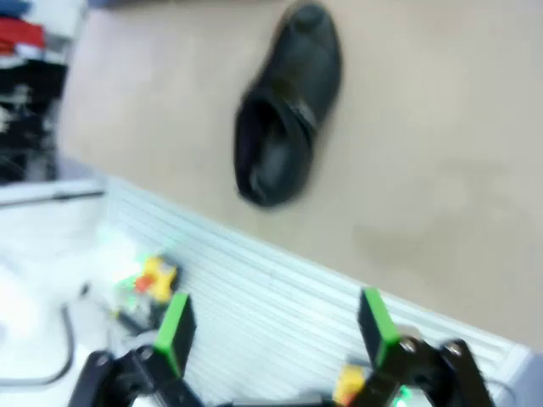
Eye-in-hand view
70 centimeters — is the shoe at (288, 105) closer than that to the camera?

Yes.

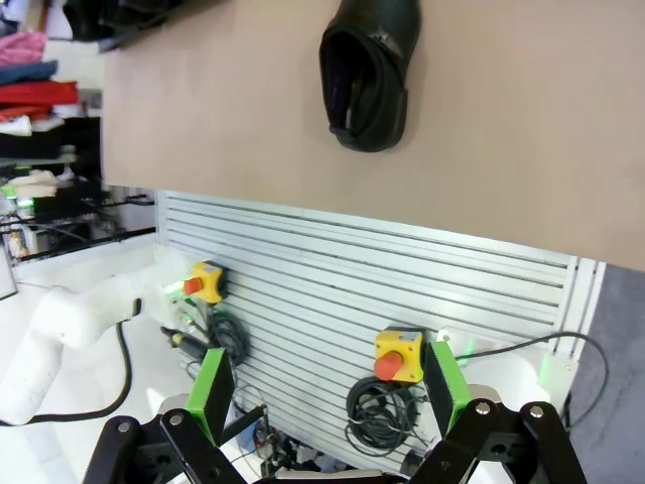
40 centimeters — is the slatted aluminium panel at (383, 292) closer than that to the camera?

No.

